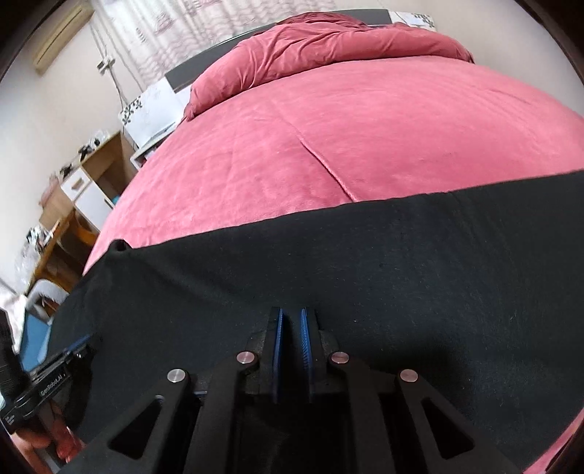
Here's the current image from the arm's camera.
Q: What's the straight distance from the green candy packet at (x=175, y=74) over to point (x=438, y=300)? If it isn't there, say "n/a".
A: n/a
